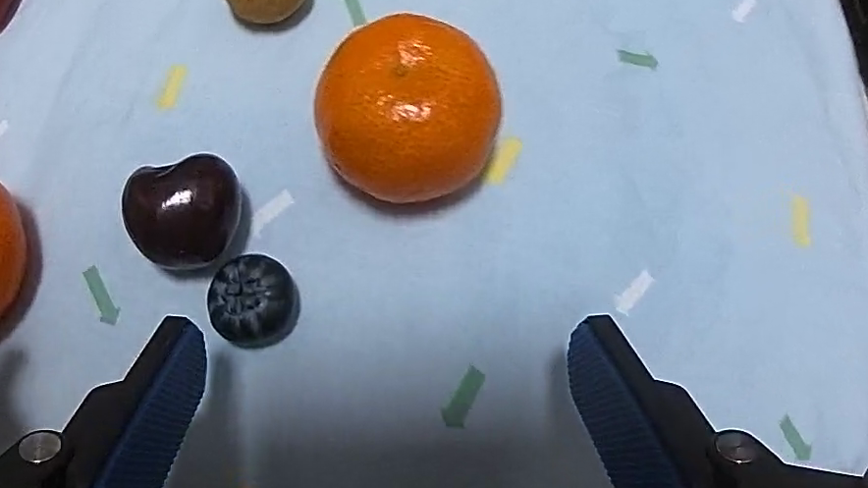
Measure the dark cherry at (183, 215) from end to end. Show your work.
Real span ≈ 2.6 cm
Endpoints: (173, 163), (195, 270)
Apparent span = sqrt((195 - 173)^2 + (270 - 163)^2) = 109 px
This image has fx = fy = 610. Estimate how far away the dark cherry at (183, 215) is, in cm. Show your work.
Distance from the camera = focal length * real span / apparent span = 610 * 2.6 / 109 = 14.6 cm
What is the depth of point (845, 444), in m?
0.124
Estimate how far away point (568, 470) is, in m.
0.127
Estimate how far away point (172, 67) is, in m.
0.174
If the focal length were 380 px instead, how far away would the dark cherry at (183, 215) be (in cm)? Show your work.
Distance from the camera = focal length * real span / apparent span = 380 * 2.6 / 109 = 9.1 cm
